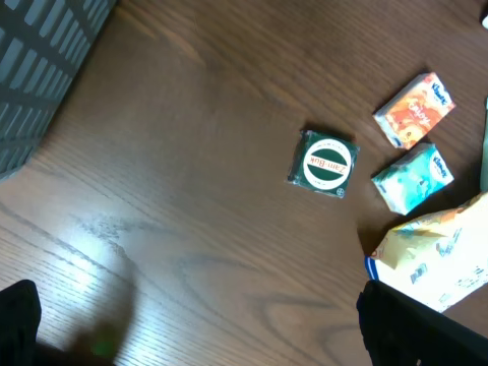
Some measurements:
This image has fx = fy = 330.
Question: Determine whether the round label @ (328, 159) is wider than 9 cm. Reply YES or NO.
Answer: NO

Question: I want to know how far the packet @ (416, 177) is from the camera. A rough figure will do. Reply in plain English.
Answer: The packet @ (416, 177) is at a depth of 37 cm.

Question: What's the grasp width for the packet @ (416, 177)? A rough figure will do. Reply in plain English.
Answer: A grasp on the packet @ (416, 177) requires a jaw opening of about 5 cm.

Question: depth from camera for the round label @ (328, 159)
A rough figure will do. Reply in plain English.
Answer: The depth of the round label @ (328, 159) is 36 cm.

